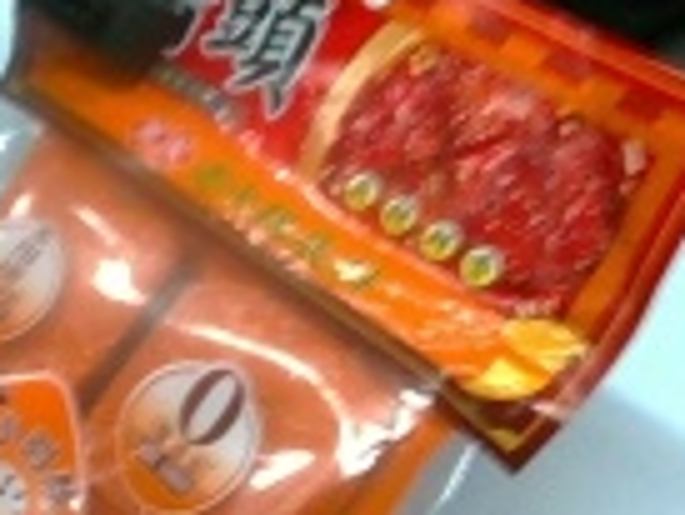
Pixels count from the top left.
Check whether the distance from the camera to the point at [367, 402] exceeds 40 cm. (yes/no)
no

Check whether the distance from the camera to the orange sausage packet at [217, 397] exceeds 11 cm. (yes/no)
yes

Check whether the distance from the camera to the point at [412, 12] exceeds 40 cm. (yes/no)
no

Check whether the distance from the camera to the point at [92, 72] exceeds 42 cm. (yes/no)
no

